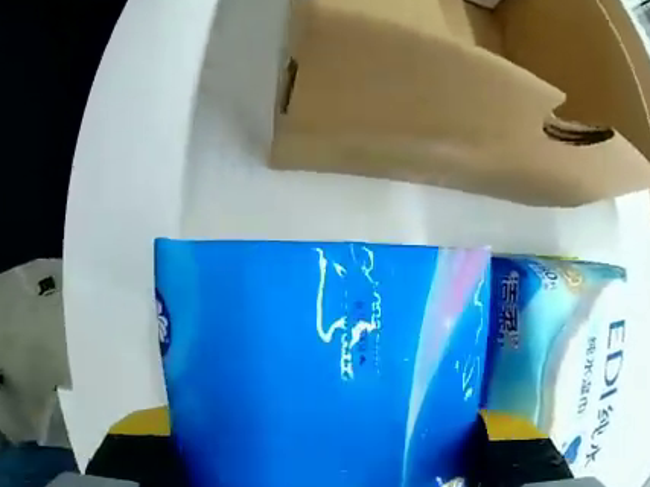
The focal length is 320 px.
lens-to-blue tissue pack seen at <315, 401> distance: 60mm.
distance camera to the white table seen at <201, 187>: 126mm.
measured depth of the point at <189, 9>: 130mm.
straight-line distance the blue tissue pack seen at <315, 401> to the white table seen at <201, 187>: 99mm.
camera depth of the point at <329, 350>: 61mm.
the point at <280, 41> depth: 140mm.
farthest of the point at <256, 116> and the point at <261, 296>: The point at <256, 116>.
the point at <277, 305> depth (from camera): 62mm.
